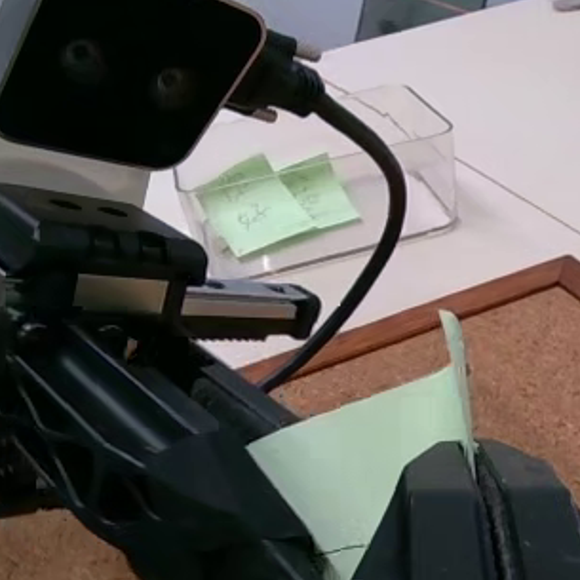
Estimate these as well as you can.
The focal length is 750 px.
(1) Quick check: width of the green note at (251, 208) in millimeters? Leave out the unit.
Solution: 46
